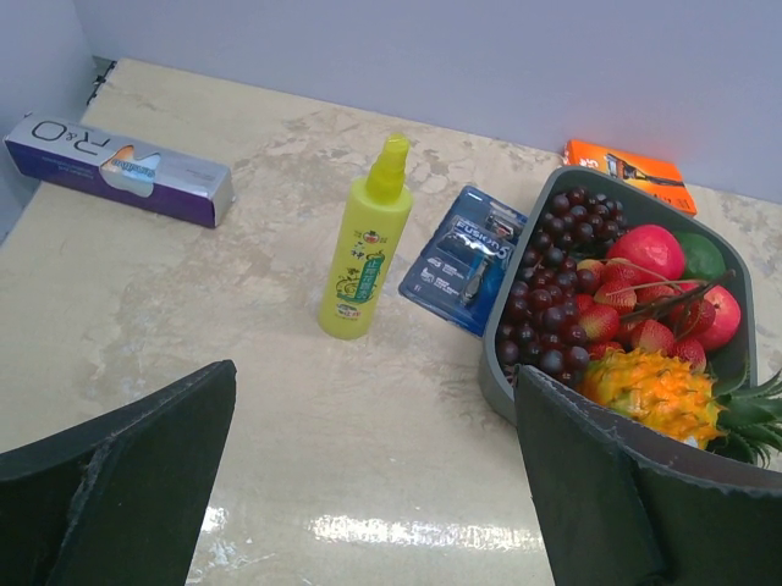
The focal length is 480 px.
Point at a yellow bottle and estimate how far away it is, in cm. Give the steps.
Position in the image: (379, 206)
Endpoints: (340, 228), (397, 244)
Size in the image = sqrt((397 - 340)^2 + (244 - 228)^2) = 59 px
Physical size ≈ 4.1 cm
Depth = focal length * physical size / size in the image = 480 * 4.1 / 59 = 33.4 cm
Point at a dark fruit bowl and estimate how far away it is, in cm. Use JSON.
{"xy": [642, 208], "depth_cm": 57.4}
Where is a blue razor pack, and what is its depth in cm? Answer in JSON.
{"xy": [455, 280], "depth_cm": 50.5}
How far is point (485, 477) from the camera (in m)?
0.40
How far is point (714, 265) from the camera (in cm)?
52.8
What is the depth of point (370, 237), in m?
0.33
